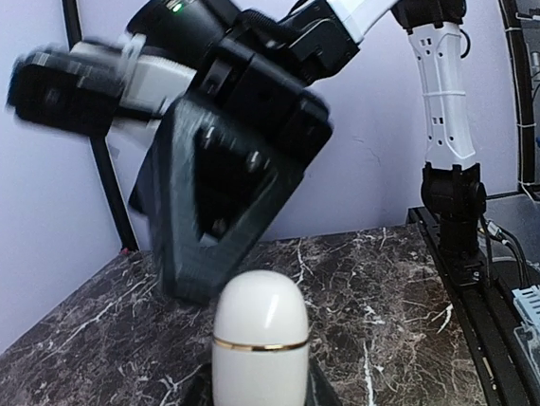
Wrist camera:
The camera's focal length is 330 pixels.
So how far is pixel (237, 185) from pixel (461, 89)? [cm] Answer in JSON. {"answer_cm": 35.9}
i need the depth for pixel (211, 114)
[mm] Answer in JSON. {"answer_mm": 135}
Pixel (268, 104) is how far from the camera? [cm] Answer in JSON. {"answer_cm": 14.4}
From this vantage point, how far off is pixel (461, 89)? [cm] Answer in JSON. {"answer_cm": 34.7}
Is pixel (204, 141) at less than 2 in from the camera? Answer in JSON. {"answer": false}
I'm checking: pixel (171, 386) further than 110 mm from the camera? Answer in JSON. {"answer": false}
